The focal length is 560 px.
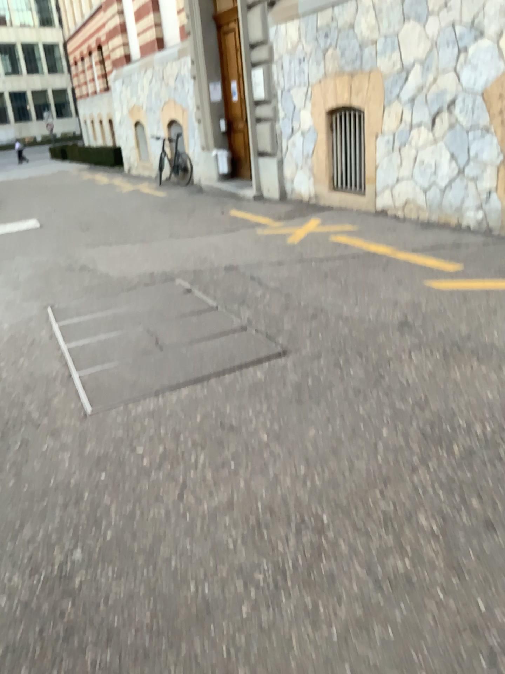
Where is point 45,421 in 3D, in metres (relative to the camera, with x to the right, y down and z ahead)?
(-1.05, 0.47, 2.87)

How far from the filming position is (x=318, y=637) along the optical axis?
1.50 meters

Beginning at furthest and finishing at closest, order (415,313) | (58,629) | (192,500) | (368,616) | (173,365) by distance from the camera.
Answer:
(415,313) > (173,365) > (192,500) > (58,629) > (368,616)

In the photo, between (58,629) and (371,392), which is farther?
(371,392)

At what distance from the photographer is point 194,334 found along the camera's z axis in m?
3.70

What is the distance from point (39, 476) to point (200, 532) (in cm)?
87

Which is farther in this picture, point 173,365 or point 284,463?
point 173,365

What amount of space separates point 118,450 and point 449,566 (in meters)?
1.46

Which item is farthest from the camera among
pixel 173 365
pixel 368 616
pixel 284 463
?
pixel 173 365

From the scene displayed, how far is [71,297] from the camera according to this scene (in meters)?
4.84

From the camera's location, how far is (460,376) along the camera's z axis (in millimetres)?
2705

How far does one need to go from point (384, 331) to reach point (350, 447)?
1.22 m

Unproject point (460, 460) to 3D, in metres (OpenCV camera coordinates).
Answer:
(0.79, 0.49, 2.12)

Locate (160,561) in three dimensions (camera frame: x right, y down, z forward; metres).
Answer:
(-0.30, 0.76, 1.84)

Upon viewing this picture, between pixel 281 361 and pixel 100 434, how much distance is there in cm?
106

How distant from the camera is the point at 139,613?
1.66 metres

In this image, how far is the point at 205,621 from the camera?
62.9 inches

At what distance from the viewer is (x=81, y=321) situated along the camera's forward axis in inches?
166

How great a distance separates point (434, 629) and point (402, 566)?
22 cm

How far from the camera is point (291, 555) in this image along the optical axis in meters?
1.78

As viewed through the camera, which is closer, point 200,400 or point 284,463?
point 284,463

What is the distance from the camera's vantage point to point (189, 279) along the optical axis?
495 cm

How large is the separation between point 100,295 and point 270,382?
242 cm
